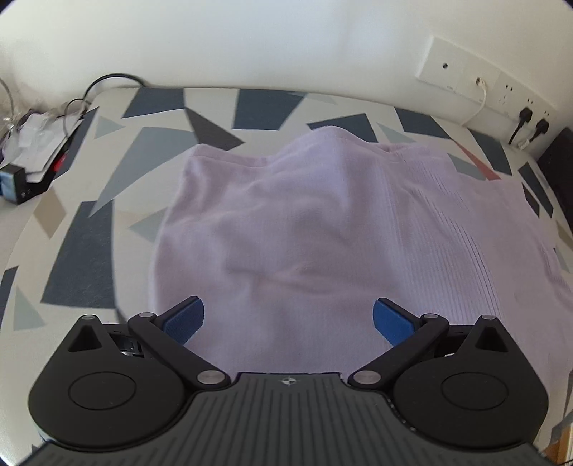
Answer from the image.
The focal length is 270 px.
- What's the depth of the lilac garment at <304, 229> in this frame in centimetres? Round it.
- 21 cm.
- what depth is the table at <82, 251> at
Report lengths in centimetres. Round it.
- 23 cm.
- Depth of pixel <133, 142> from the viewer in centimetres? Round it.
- 31 cm.
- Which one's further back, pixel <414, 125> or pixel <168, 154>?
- Pixel <414, 125>.
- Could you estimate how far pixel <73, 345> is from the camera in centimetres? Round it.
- 6 cm.
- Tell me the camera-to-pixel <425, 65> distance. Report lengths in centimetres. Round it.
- 34 cm.
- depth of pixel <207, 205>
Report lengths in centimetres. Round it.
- 24 cm.
